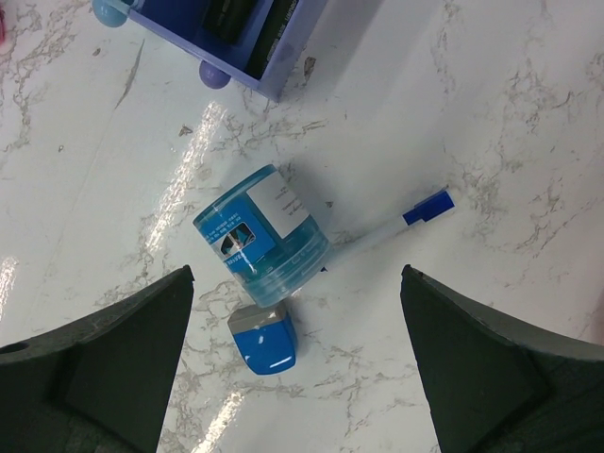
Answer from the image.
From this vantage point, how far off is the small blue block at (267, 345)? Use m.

0.276

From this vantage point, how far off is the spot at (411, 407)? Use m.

0.298

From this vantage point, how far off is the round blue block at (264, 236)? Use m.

0.215

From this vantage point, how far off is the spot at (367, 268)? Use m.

0.277

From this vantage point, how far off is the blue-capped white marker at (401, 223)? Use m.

0.262

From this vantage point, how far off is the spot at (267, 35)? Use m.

0.237

